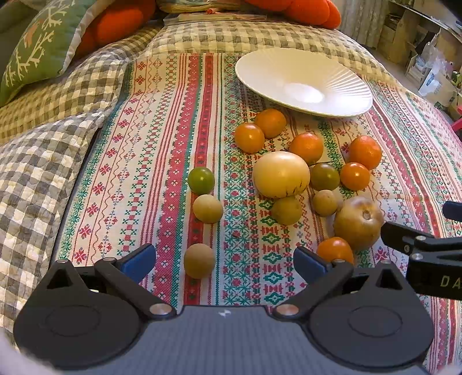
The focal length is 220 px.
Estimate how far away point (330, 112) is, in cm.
22.0
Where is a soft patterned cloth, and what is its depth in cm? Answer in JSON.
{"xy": [183, 106], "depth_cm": 30.2}
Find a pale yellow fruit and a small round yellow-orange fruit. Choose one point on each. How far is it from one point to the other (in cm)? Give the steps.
Pale yellow fruit: at (279, 173), depth ≈ 17.9 cm
Small round yellow-orange fruit: at (199, 261), depth ≈ 16.5 cm
Offset across the image ≈ 9.8 cm
Depth offset = 17.9 − 16.5 = 1.4 cm
Straight-line distance = √(offset across the image² + depth offset²) = √(9.8² + 1.4²) = 9.9 cm
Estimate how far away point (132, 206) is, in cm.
21.7
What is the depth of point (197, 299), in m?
0.167
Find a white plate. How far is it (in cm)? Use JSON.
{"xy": [303, 81], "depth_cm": 31.3}
